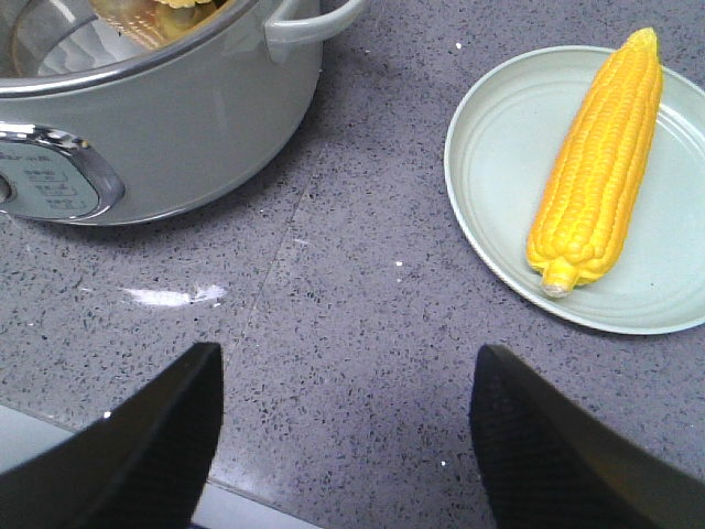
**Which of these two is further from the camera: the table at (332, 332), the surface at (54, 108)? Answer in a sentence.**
Between the table at (332, 332) and the surface at (54, 108), the object deeper in the scene is the table at (332, 332).

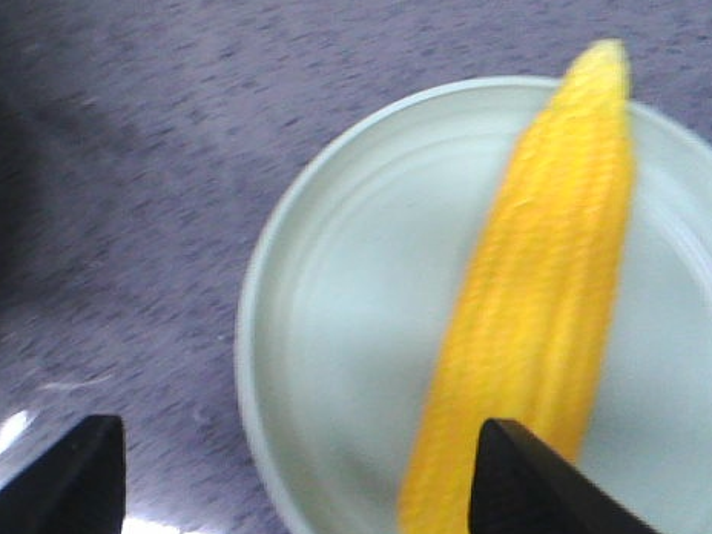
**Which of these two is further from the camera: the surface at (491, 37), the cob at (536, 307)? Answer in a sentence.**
Between the surface at (491, 37) and the cob at (536, 307), the object deeper in the scene is the surface at (491, 37).

